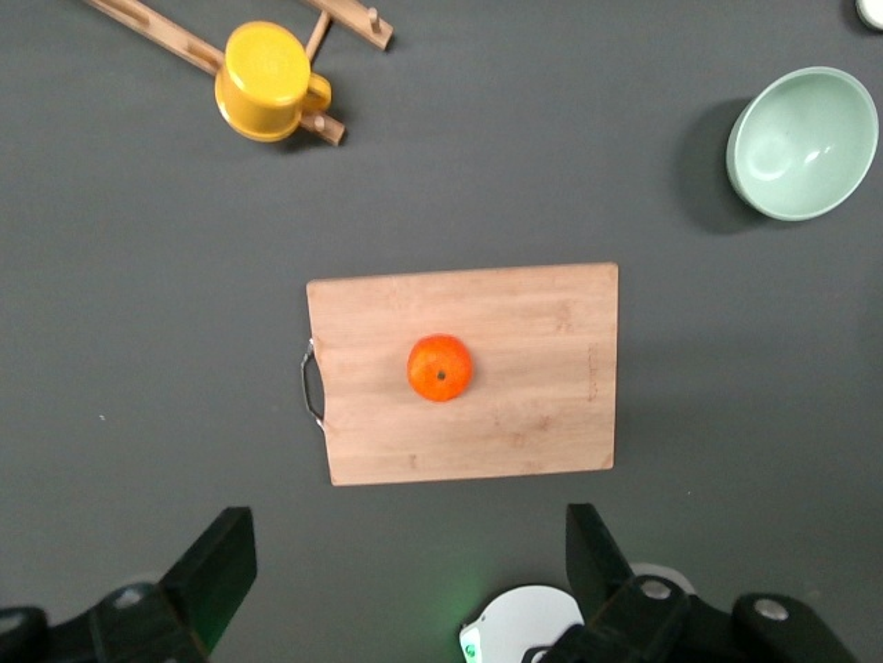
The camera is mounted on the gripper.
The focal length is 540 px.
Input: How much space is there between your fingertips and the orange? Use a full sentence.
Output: The orange is located 36.4 cm from the end effector's fingertips.
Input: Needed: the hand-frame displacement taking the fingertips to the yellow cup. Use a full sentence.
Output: Seen from the gripper's frame, the fingertips reach the yellow cup by moving 13.4 cm left, 24.2 cm up and 28.1 cm forward.
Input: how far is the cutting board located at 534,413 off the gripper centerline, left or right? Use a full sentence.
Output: Taken left-right from the claw, the cutting board is located 10.9 cm right.
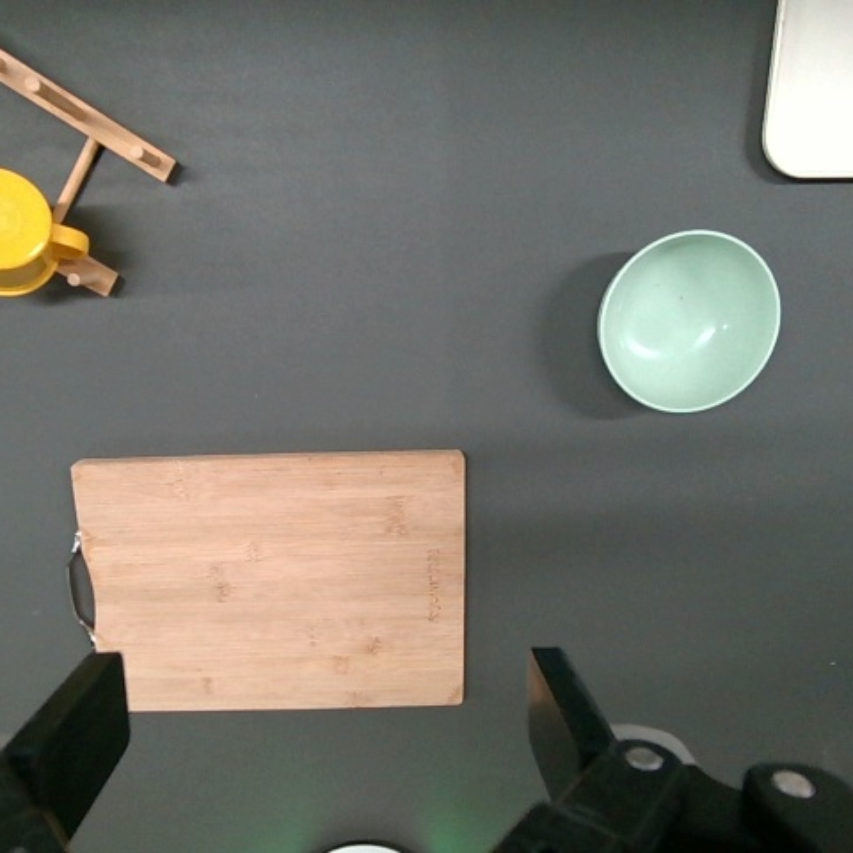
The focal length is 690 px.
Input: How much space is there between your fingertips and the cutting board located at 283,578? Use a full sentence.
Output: The cutting board located at 283,578 is located 44.0 cm from the end effector's fingertips.
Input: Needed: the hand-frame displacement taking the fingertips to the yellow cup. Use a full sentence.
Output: Seen from the gripper's frame, the fingertips reach the yellow cup by moving 23.0 cm left, 16.2 cm up and 29.3 cm forward.
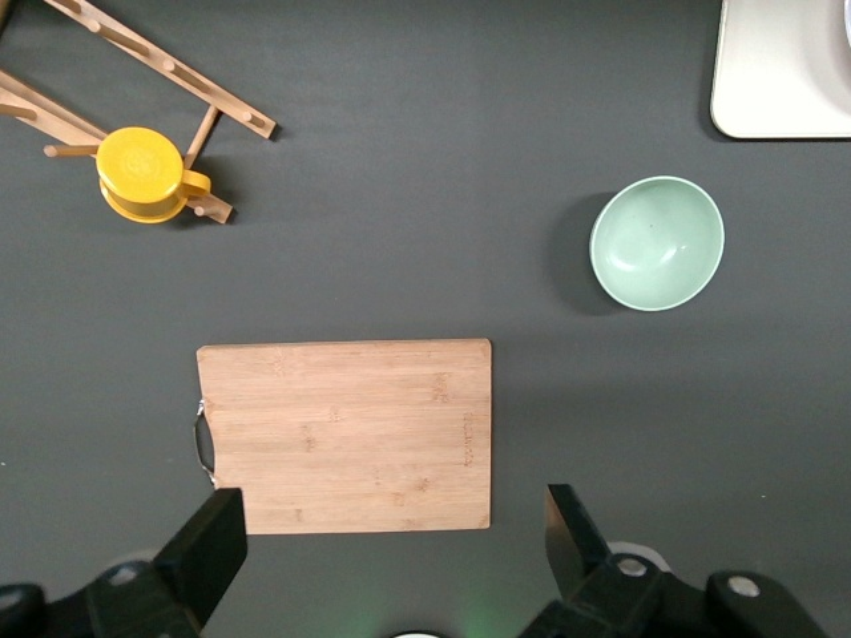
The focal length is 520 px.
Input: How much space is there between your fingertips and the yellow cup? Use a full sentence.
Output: The yellow cup is located 40.8 cm from the end effector's fingertips.
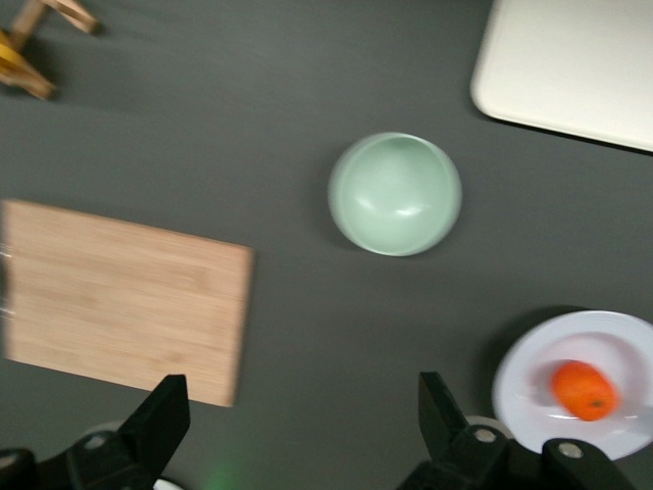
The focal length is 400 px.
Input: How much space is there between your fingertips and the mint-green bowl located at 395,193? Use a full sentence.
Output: The mint-green bowl is located 34.9 cm from the end effector's fingertips.
